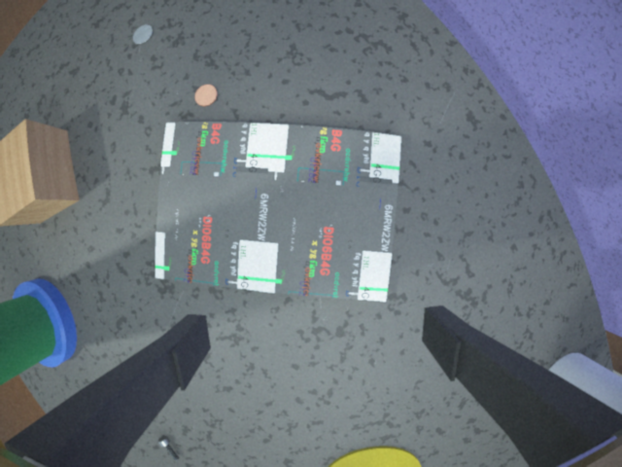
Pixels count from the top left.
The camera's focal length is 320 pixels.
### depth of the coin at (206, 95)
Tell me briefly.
The camera is 22.1 centimetres from the coin at (206, 95).

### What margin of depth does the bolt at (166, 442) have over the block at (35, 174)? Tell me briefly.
5.9 centimetres, approximately.

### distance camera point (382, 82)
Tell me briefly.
Depth: 22.0 centimetres.

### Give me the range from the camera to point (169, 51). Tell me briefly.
Roughly 22.0 centimetres from the viewpoint.

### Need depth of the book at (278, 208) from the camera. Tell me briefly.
Around 21.5 centimetres.

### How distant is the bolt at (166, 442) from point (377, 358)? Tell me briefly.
About 21.7 centimetres apart.

